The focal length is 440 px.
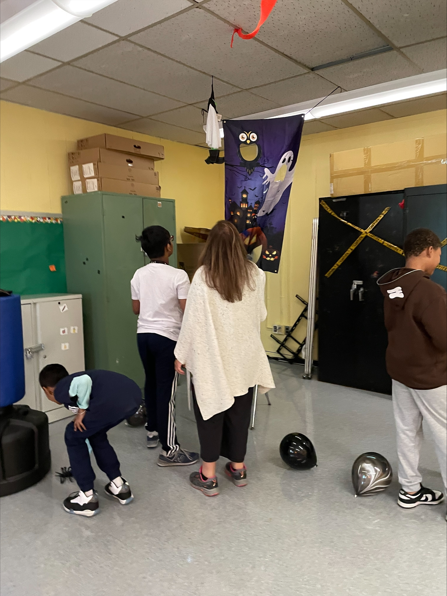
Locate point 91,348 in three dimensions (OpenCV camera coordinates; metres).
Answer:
(-1.24, 0.48, 4.10)

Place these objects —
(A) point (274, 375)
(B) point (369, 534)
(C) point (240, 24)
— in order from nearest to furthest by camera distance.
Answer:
(B) point (369, 534) → (C) point (240, 24) → (A) point (274, 375)

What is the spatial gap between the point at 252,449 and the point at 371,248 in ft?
7.30

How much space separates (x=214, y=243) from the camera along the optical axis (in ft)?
7.88

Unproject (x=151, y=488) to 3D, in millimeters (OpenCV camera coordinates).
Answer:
(-427, 1140, 2609)

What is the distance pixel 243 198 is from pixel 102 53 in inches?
53.0

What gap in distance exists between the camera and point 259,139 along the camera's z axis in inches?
125

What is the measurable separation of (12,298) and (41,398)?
1.31 m

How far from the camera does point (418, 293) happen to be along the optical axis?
211cm

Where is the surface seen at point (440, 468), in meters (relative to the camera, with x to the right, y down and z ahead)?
(1.20, 0.94, 2.43)

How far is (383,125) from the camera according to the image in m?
4.63

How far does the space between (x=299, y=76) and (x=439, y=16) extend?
1.09 meters

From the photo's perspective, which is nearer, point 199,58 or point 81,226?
point 199,58

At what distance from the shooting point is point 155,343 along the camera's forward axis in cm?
278

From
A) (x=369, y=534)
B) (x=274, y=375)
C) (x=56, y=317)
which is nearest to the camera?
(x=369, y=534)

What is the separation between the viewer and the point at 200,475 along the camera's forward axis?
103 inches

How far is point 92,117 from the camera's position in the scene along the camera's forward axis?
4.30 m

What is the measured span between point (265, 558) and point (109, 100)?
366cm

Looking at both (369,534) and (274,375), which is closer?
(369,534)

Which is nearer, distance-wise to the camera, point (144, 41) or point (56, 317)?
point (144, 41)

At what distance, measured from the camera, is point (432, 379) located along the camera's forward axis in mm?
2119

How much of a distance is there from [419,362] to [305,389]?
7.85ft

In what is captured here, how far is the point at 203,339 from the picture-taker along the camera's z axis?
92.8 inches
